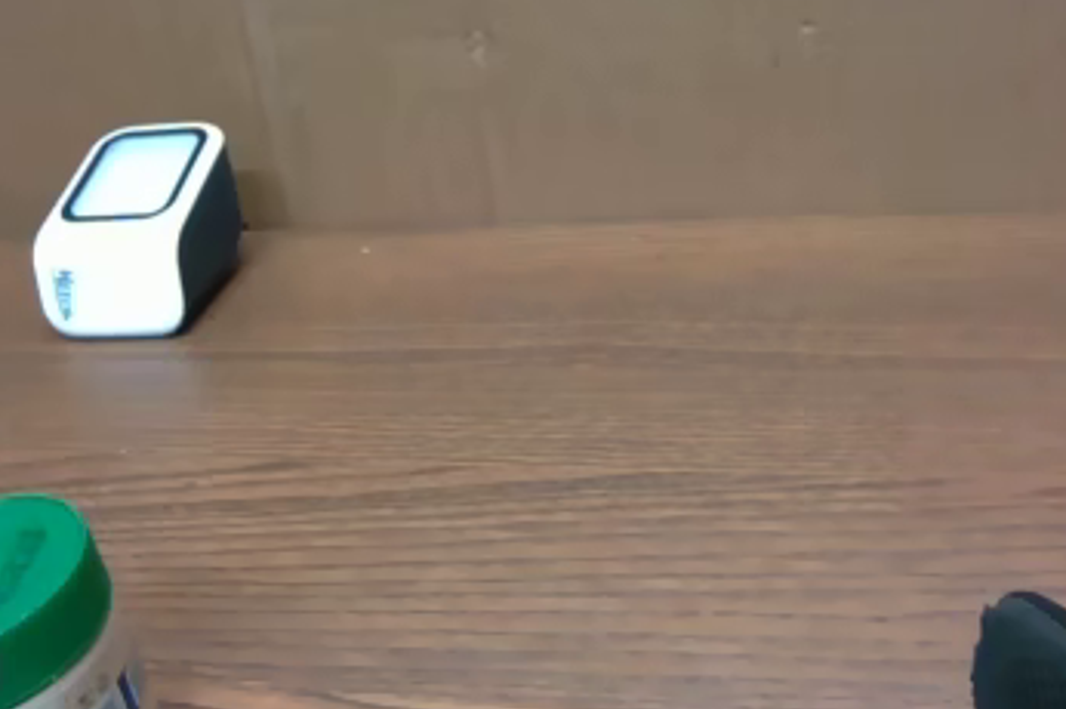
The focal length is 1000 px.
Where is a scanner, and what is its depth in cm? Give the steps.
Location: (140, 229)
Edges: (38, 231), (241, 231)
Size in the image = 241 - 38 = 203 px
True size ≈ 11.7 cm
Depth = focal length * true size / size in the image = 1000 * 11.7 / 203 = 57.6 cm
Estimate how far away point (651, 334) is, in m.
0.499
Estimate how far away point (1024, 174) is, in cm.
56.8
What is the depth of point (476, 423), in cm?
44.7
